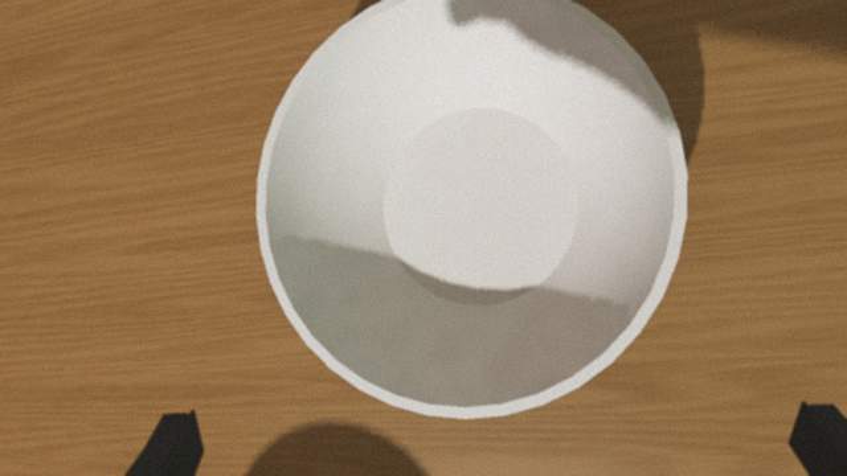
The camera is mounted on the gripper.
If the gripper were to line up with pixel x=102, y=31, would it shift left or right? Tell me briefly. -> Measured against the claw, pixel x=102, y=31 lies left.
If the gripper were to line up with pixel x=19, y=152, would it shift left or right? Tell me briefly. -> Measured against the claw, pixel x=19, y=152 lies left.
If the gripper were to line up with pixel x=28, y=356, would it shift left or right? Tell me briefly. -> Measured against the claw, pixel x=28, y=356 lies left.
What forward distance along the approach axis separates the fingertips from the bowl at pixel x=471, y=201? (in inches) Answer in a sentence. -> Measured along the approach axis, the fingertips are short of the bowl at pixel x=471, y=201 by 4.7 inches.
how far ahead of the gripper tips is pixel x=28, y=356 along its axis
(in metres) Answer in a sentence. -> The approach-axis offset between the TCP and pixel x=28, y=356 is 0.138 metres.
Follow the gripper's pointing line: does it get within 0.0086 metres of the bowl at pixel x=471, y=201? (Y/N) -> N.
